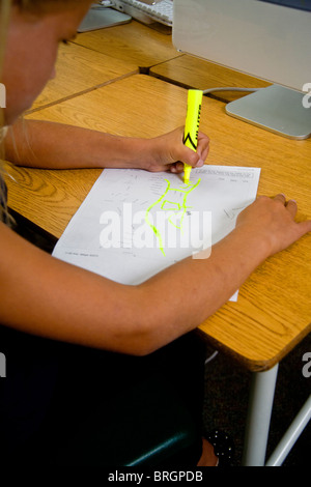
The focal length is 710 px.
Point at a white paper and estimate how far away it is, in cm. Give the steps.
Location: (154, 220)
Opposite edges: (53, 253), (256, 187)
Size in the image = sqrt((256 - 53)^2 + (253 - 187)^2) = 213 px
True size ≈ 26.5 cm
Distance = focal length * true size / size in the image = 710 * 26.5 / 213 = 88.3 cm
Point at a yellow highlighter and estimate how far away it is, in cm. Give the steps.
Location: (192, 124)
Opposite edges: (186, 181), (195, 89)
Size in the image = sqrt((195 - 186)^2 + (181 - 89)^2) = 92 px
True size ≈ 12.3 cm
Distance = focal length * true size / size in the image = 710 * 12.3 / 92 = 94.9 cm
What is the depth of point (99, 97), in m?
1.169
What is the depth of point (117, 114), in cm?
111.4
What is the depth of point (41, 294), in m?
0.707
